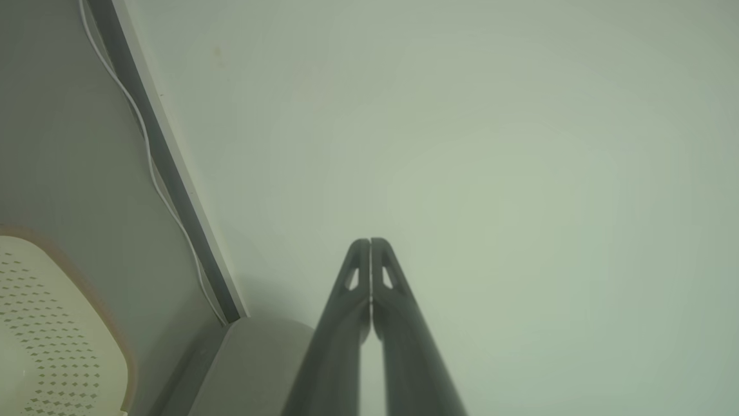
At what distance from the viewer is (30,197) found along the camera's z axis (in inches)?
17.65

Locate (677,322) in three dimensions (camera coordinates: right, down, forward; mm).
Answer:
(844, 313, 789)

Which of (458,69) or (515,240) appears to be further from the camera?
(515,240)

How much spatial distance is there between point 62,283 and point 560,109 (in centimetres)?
81.0

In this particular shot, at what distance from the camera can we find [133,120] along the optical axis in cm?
65.7

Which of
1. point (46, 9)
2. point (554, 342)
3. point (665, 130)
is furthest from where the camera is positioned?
point (554, 342)

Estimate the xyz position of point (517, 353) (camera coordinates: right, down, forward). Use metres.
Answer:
(0.448, 0.439, 0.911)

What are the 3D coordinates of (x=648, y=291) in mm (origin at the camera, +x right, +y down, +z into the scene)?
(720, 215, 759)

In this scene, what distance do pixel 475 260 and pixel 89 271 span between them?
0.790 meters

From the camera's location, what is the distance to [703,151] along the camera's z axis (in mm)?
605

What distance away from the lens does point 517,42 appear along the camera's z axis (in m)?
0.552

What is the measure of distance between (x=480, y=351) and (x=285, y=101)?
0.869 meters

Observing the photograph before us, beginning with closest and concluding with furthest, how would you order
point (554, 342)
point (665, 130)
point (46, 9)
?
point (46, 9)
point (665, 130)
point (554, 342)

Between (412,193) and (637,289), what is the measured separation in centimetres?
63.9

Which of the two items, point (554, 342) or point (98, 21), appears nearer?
point (98, 21)

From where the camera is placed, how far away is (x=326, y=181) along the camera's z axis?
28.08 inches

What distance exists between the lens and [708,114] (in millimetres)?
572

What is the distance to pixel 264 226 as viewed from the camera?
785 millimetres

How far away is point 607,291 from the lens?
0.775 metres

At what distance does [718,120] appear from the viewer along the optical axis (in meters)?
0.576

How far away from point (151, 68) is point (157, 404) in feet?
2.278

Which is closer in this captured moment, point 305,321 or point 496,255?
point 496,255

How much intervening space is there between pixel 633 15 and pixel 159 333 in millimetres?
1103
